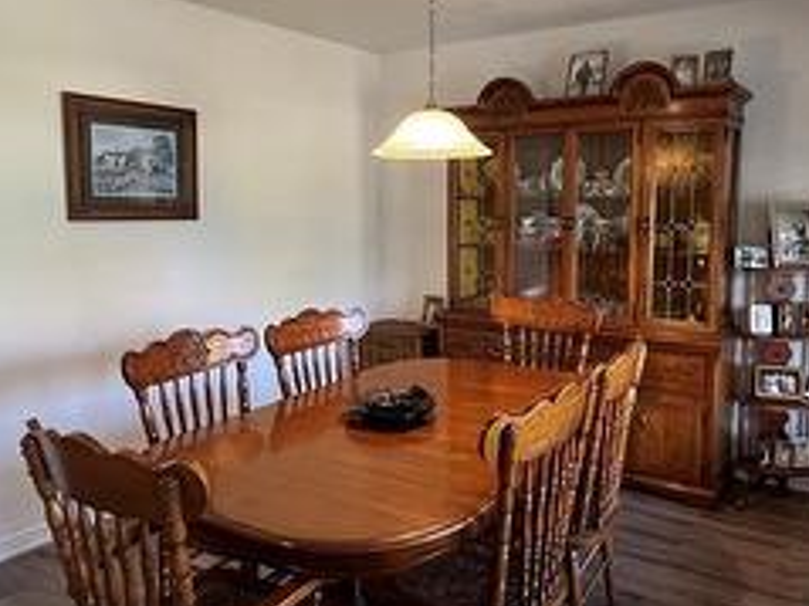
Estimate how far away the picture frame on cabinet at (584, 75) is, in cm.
392.2
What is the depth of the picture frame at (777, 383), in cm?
346.3
